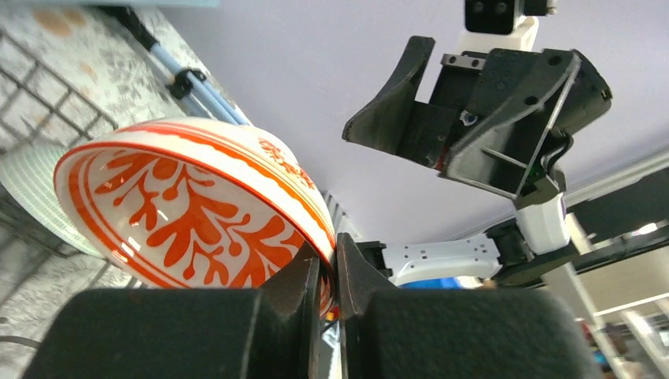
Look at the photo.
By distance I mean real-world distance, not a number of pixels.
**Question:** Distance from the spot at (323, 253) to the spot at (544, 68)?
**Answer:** roughly 0.203 m

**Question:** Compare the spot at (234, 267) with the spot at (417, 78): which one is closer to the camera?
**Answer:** the spot at (234, 267)

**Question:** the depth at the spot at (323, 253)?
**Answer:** roughly 0.112 m

